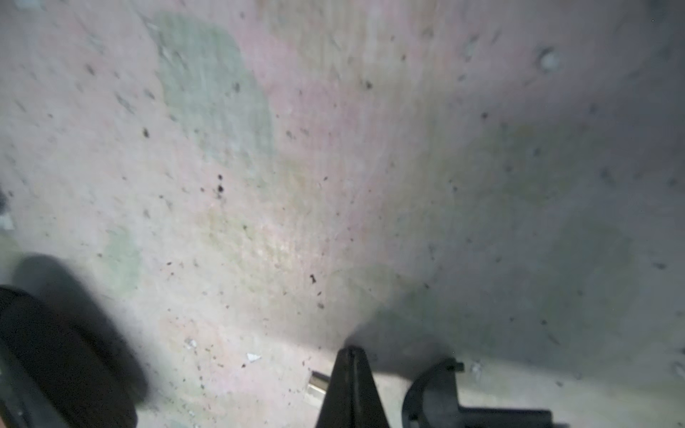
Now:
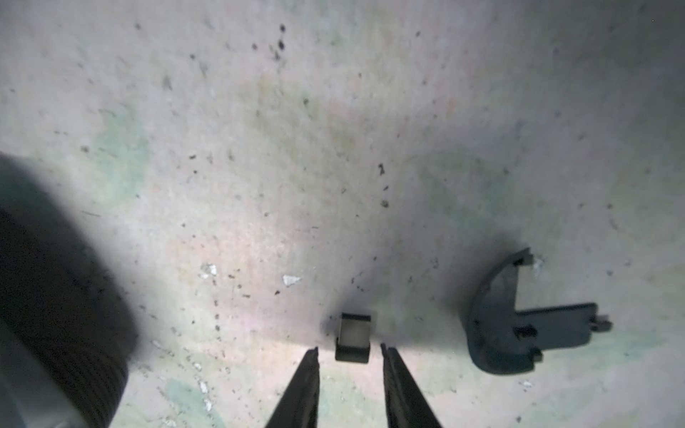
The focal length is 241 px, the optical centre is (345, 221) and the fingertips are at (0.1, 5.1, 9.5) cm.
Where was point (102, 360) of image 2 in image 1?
[112, 411]
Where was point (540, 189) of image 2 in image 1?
[464, 302]
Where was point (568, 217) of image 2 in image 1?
[500, 328]
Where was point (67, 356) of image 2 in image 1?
[87, 408]
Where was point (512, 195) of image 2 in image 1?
[436, 306]
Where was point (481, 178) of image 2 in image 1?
[403, 290]
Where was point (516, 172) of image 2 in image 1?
[437, 287]
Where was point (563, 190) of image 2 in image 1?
[489, 305]
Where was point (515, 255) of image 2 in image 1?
[447, 360]
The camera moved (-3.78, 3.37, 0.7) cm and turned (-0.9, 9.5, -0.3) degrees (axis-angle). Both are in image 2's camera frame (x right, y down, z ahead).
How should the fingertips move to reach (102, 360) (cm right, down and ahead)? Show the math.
In image 1: (112, 411)
Lens distortion: small
Without the rotation = (112, 411) rotated by (0.9, -9.5, 0.3) degrees = (22, 442)
Disparity in y = 442 − 360 = 82 px
Pixels from centre = 442 − 221 = 221 px
Depth = (focal length × move down − pixels from centre × move ahead) / disparity = (241 × 3.37 − 221 × 0.7) / 82 = (812.17 − 154.7) / 82 = 657.47 / 82 = 8.0 cm
Right of the camera ≈ -8.1 cm
Down from the camera ≈ 4.3 cm
Offset = (right, down, depth) − fingertips = (-8.1, 4.3, 8.0) − (0.1, 5.1, 9.5) = (-8.2, -0.8, -1.5) cm
Between the fingers? no
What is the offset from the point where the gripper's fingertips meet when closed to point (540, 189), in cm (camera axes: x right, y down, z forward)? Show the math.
In image 1: (464, 302)
Lens distortion: small
Without the rotation = (464, 302) rotated by (0.9, -9.5, 0.3) degrees = (417, 293)
Disparity in x = 417 − 540 = -123 px
Pixels from centre = 417 − 345 = 72 px
Depth = (focal length × move right − pixels from centre × move ahead) / disparity = (241 × (-3.78) − 72 × 0.7) / (-123) = (-910.98 − 50.4) / (-123) = -961.38 / (-123) = 7.8 cm
Right of the camera = (x − centre x) × depth / focal length = (540 − 345) × 7.8 / 241 = 6.3 cm
Down from the camera = (y − centre y) × depth / focal length = (189 − 221) × 7.8 / 241 = -1.0 cm
Offset = (right, down, depth) − fingertips = (6.3, -1.0, 7.8) − (0.1, 5.1, 9.5) = (6.2, -6.1, -1.7) cm
Between the fingers? no
